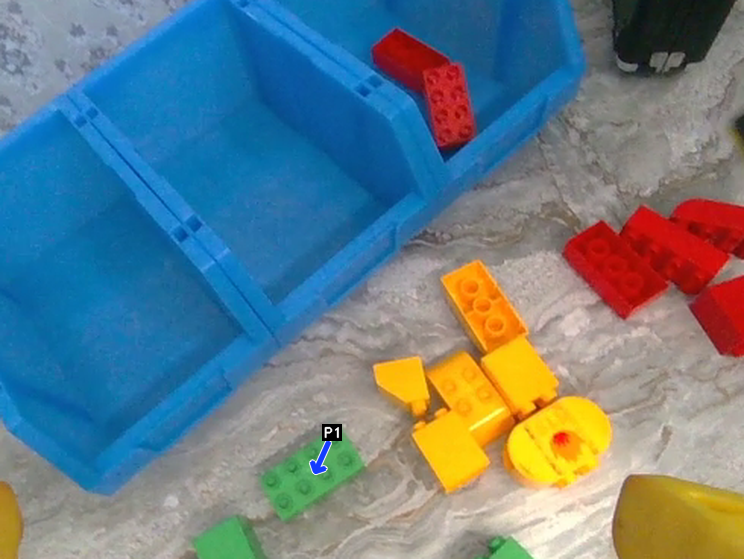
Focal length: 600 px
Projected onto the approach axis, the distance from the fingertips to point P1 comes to 0.228 meters.
